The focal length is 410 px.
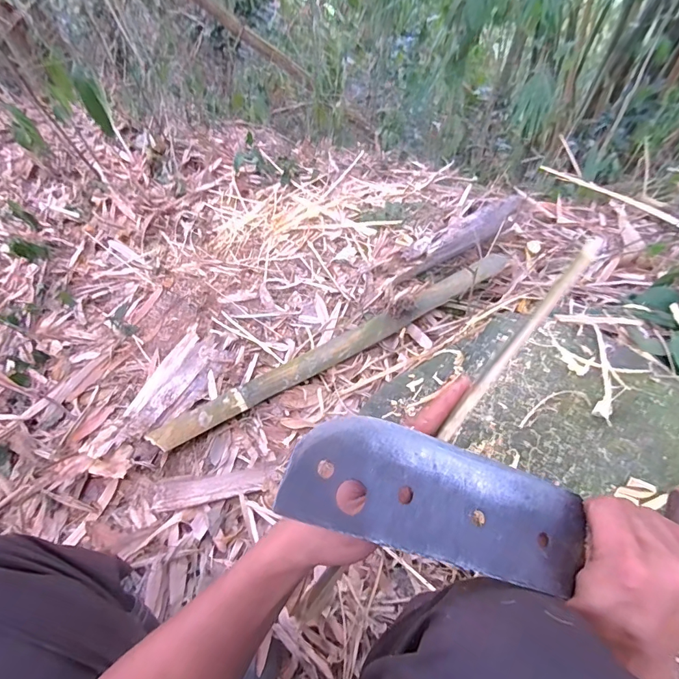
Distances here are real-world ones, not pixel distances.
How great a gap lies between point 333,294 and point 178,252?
59.8 centimetres

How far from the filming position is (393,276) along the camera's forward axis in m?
1.219

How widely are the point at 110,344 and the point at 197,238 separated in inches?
19.70

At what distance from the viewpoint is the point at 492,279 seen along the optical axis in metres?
1.228

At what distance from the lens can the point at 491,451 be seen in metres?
0.578

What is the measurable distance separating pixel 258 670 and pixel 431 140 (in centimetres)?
206.4

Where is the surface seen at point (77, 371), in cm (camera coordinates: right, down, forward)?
(-71.3, 8.8, 108.2)

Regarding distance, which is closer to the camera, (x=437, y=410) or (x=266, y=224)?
(x=437, y=410)

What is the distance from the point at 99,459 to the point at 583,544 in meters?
0.887

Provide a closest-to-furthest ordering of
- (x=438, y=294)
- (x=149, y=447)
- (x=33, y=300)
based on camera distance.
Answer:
1. (x=149, y=447)
2. (x=438, y=294)
3. (x=33, y=300)

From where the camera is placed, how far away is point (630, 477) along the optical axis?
20.71 inches

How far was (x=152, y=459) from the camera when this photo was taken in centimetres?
89.4

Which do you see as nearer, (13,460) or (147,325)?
(13,460)

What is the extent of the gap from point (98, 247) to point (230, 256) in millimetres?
469

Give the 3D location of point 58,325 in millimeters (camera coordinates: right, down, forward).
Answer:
(-858, -41, 1223)

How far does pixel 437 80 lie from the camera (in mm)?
1777

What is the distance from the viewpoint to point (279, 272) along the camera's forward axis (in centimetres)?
136.9

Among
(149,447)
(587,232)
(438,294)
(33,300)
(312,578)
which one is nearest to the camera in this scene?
(312,578)

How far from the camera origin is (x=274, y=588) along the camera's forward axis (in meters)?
0.278

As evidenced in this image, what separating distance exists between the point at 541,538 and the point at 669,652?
0.320ft

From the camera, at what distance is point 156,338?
1179 millimetres

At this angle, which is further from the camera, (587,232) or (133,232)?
(587,232)

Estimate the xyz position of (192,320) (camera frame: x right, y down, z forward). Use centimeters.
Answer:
(-44.0, -5.3, 121.6)
